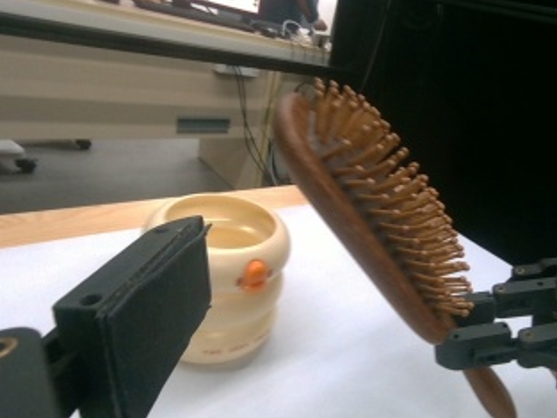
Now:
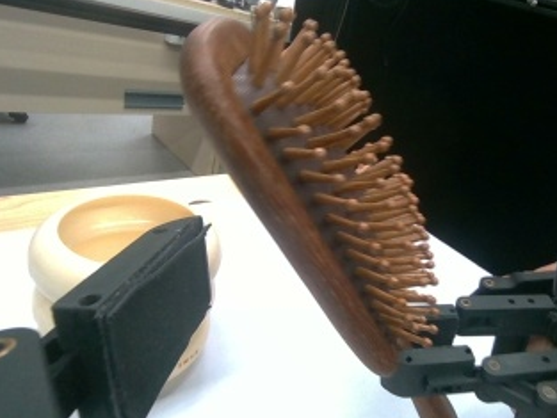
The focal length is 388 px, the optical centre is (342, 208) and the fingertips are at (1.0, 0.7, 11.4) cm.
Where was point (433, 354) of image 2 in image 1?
[476, 331]
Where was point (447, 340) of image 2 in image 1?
[487, 320]
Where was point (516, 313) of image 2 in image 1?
[546, 293]
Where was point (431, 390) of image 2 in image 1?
[477, 359]
